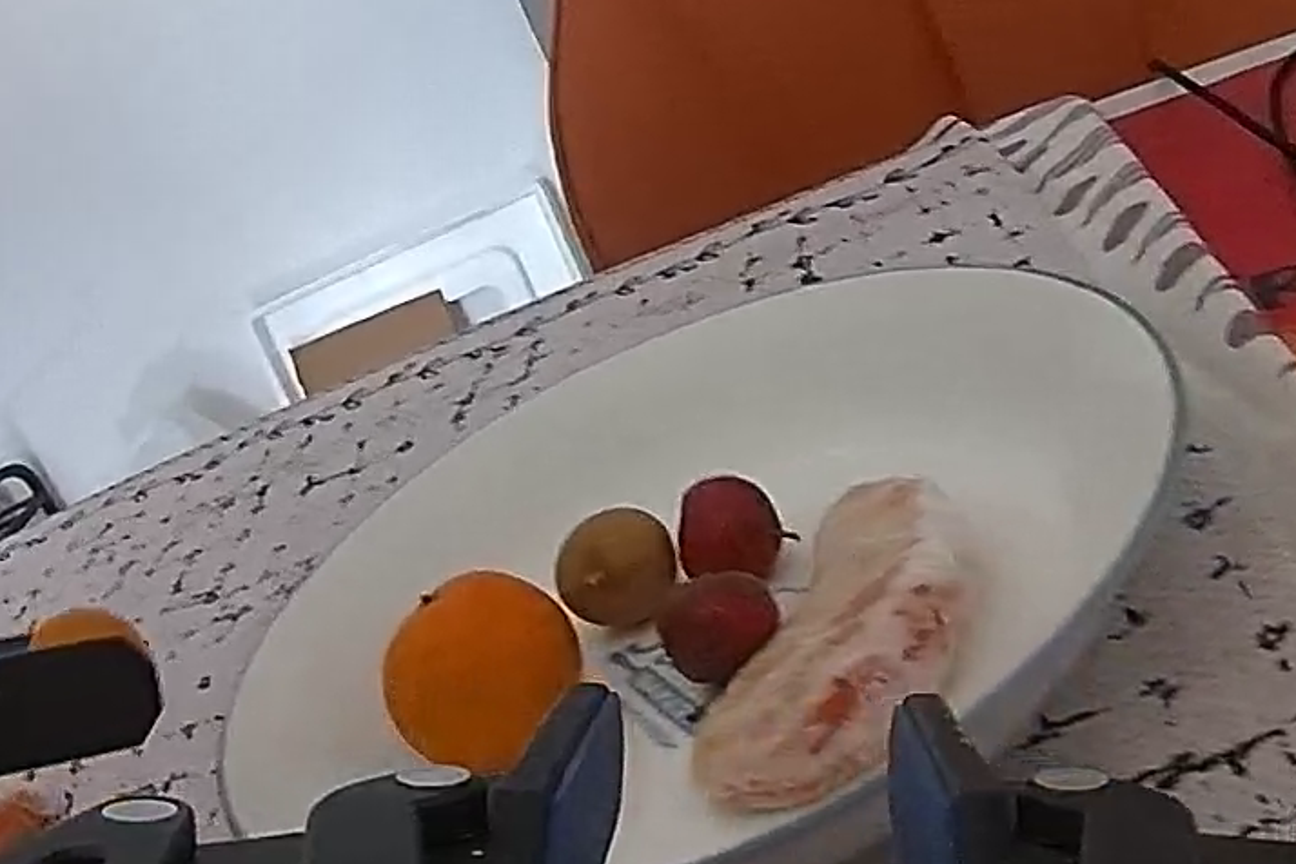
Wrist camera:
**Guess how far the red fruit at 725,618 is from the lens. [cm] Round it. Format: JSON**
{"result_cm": 26}

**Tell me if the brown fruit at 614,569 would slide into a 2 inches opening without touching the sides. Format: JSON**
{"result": true}

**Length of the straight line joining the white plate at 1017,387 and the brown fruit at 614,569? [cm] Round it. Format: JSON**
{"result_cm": 9}

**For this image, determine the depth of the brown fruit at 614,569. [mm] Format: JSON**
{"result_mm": 290}

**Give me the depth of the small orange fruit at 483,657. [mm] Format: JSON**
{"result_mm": 263}

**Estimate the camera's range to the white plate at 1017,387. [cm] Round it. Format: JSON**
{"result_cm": 29}

